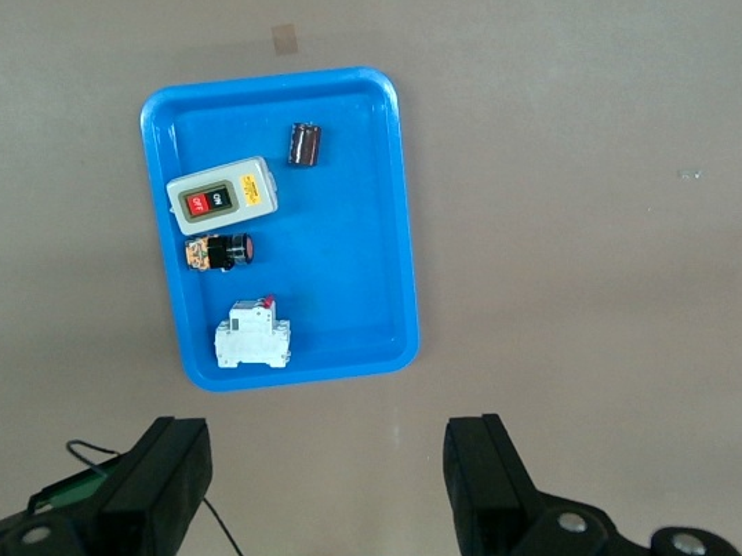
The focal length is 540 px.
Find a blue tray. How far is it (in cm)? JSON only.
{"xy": [334, 250], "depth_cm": 60.1}
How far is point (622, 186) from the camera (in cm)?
60.4
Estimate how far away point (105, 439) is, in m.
0.63
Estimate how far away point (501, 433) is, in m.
0.18
